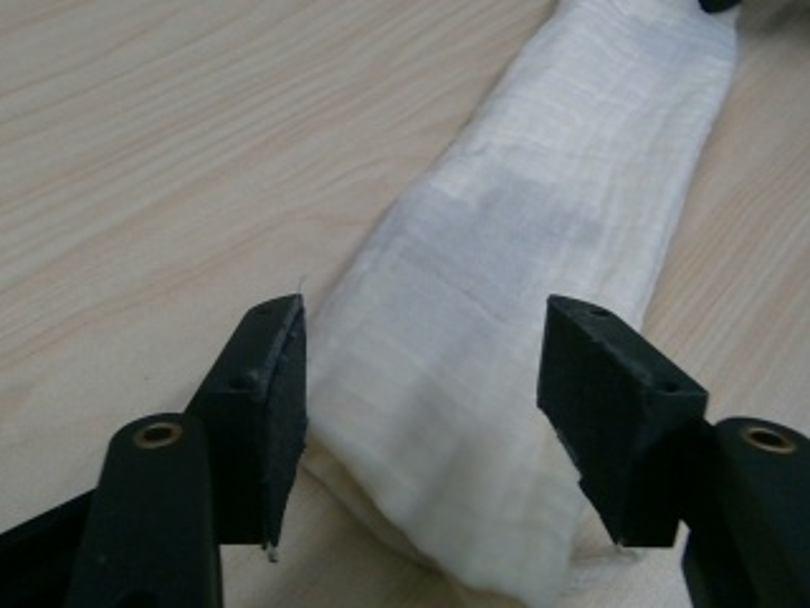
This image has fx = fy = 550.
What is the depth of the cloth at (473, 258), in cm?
16.5
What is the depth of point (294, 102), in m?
0.203
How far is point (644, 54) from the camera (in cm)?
23.2
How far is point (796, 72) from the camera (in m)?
0.238
